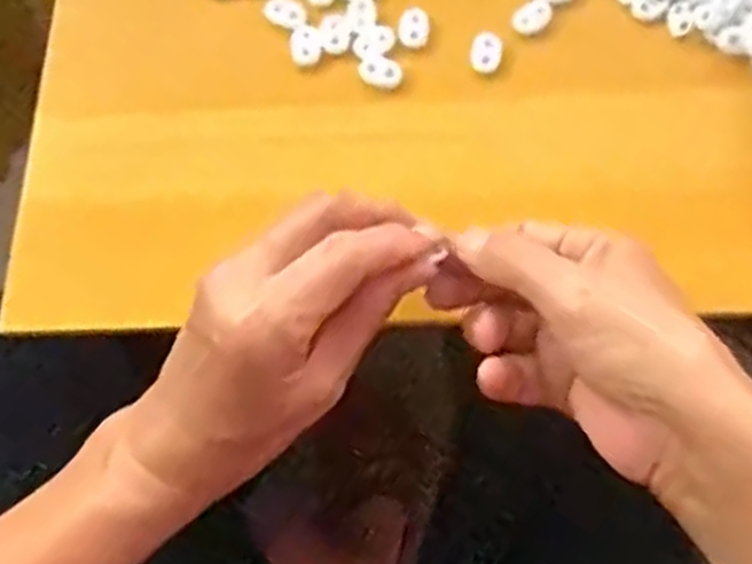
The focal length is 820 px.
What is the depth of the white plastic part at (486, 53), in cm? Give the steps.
Opposite edges: (486, 31), (486, 75)
Real span ≈ 2.4 cm
Apparent span = 75 - 31 = 44 px
Depth = focal length * real span / apparent span = 820 * 2.4 / 44 = 44.7 cm
